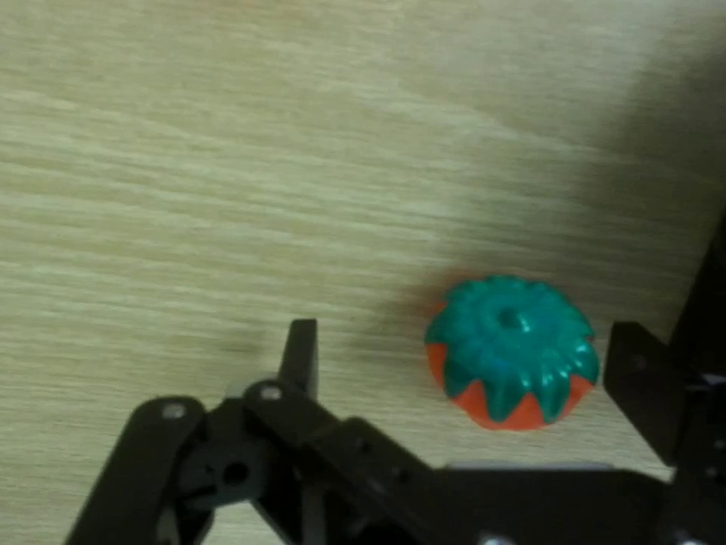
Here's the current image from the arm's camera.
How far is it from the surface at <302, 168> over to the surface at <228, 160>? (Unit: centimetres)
Roughly 2.0 centimetres in a straight line.
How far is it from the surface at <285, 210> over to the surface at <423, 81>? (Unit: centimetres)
Roughly 5.2 centimetres in a straight line.
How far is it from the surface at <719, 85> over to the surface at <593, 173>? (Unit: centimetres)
Roughly 4.0 centimetres in a straight line.
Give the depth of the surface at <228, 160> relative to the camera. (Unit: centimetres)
I'd estimate 15.1 centimetres.
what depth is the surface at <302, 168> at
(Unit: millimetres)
The camera is 154 millimetres from the surface at <302, 168>.
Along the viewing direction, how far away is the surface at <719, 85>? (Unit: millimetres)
Estimated at 153 millimetres.
